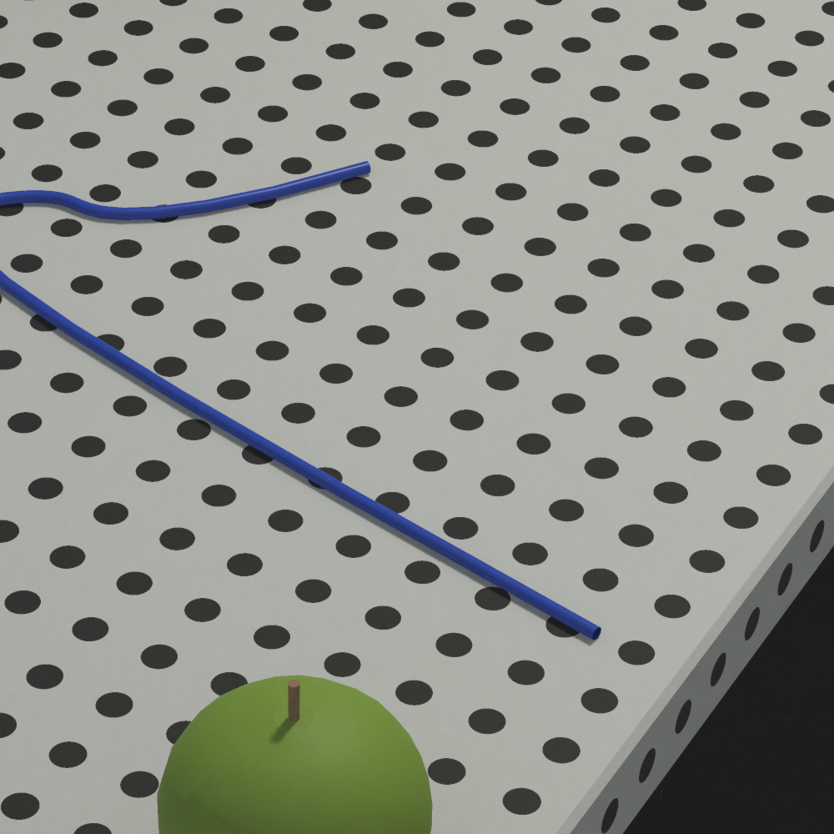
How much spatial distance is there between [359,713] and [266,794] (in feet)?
0.10

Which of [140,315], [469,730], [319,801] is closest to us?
[319,801]

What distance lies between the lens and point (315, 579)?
2.968 feet

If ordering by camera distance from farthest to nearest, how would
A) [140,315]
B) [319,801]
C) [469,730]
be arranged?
[140,315] → [469,730] → [319,801]

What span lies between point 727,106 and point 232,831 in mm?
381

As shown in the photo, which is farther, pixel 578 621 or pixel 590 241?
pixel 590 241

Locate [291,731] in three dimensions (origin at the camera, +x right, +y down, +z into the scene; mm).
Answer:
(-27, 68, 778)

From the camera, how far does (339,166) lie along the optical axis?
1050 millimetres

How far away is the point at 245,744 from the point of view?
2.550 feet

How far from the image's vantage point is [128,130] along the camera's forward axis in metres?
1.06

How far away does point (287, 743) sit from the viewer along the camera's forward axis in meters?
0.78

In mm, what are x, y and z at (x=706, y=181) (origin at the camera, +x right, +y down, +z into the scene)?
(84, -69, 1047)

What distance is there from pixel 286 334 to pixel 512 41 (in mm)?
165

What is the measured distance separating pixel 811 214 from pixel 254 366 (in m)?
0.17

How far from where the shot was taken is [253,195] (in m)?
1.03

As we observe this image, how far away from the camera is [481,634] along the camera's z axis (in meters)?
0.89

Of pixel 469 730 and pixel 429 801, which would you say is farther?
pixel 469 730

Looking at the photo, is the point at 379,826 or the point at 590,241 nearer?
the point at 379,826

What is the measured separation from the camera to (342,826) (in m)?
0.77

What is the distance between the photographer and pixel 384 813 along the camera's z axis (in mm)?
777

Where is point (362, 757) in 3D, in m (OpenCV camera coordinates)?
(-0.012, 0.074, 0.778)

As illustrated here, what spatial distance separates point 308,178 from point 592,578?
18.7 centimetres
